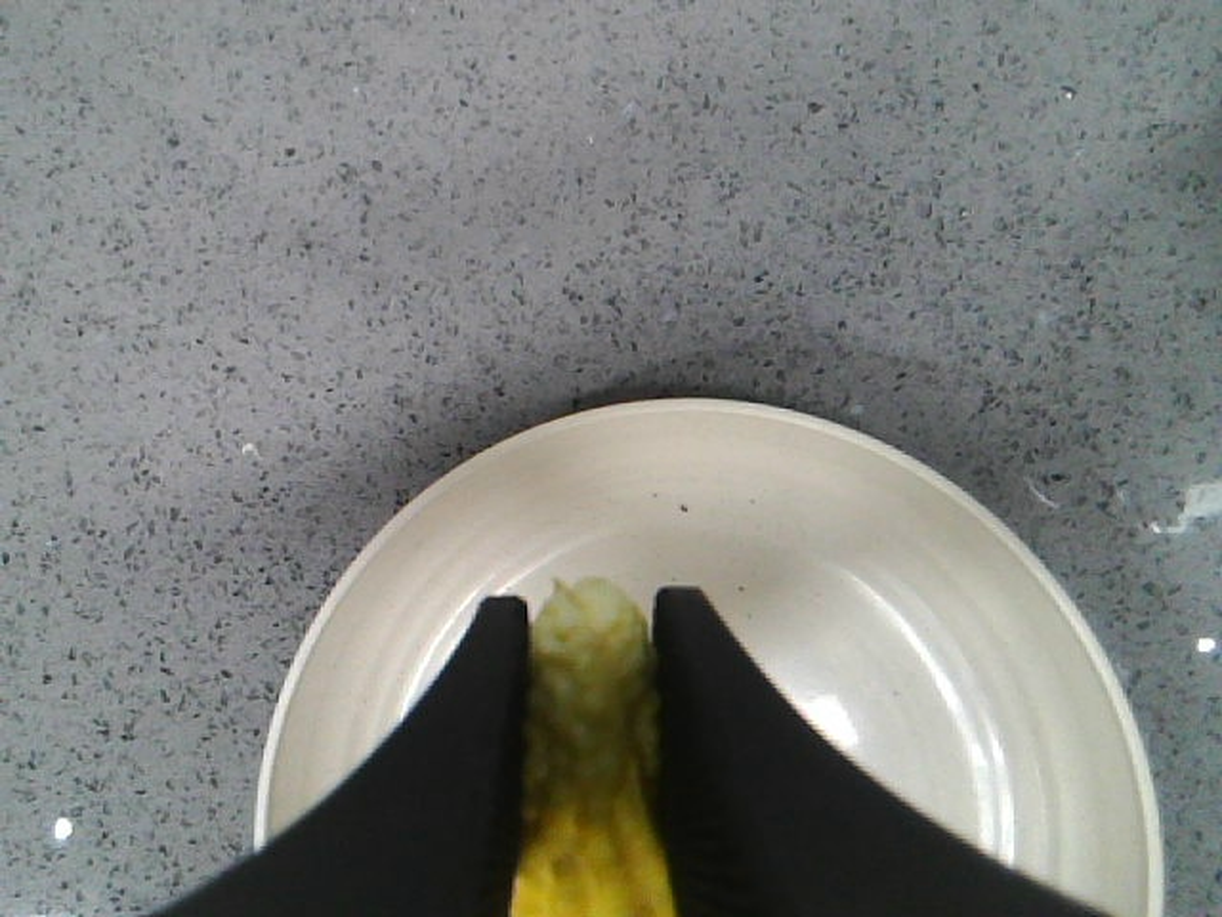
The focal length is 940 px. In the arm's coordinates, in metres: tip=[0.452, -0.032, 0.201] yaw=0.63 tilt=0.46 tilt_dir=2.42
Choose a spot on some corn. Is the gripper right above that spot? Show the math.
Corn: at (592, 860)
Spot straight below the gripper: (590, 656)
Gap right in the picture ≈ 0.002 m
Gap up in the picture ≈ -0.018 m
Picture right, in the arm's axes = (cos(yaw), sin(yaw)) = (cos(0.63), sin(0.63)) = (0.808, 0.589)
Picture up, in the arm's axes = (-sin(yaw), cos(yaw)) = (-0.589, 0.808)
Move = gap right * picture right + gap up * picture up = 0.002 * (0.808, 0.589) + (-0.018) * (-0.589, 0.808) = (0.012, -0.013) m
New position = tip + move = (0.452, -0.032) + (0.012, -0.013) = (0.464, -0.045) m
Distance to move = sqrt(0.012^2 + (-0.013)^2) = 0.018 m
Lined up (within 0.02 m)? 0.018 < 0.02, so yes
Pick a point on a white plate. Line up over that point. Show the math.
White plate: at (909, 625)
Spot straight below the gripper: (590, 656)
Gap right in the picture ≈ 0.069 m
Gap up in the picture ≈ -0.011 m (measured parallel to the ground, though from here the point appears above the landing spot)
Picture right, in the arm's axes = (cos(yaw), sin(yaw)) = (cos(0.63), sin(0.63)) = (0.808, 0.589)
Picture up, in the arm's axes = (-sin(yaw), cos(yaw)) = (-0.589, 0.808)
Move = gap right * picture right + gap up * picture up = 0.069 * (0.808, 0.589) + (-0.011) * (-0.589, 0.808) = (0.062, 0.032) m
New position = tip + move = (0.452, -0.032) + (0.062, 0.032) = (0.514, 0.000) m
Distance to move = sqrt(0.062^2 + 0.032^2) = 0.070 m
Lined up to begin with (within 0.02 m)? 0.070 >= 0.02, so no
